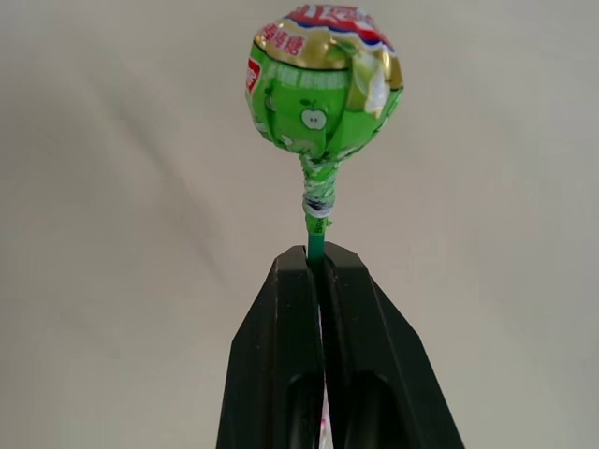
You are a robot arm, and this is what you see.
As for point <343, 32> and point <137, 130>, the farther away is point <137, 130>.
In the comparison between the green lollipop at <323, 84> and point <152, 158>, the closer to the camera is the green lollipop at <323, 84>.
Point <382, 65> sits 7.0 cm from the camera.
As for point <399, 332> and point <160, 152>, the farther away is point <160, 152>.
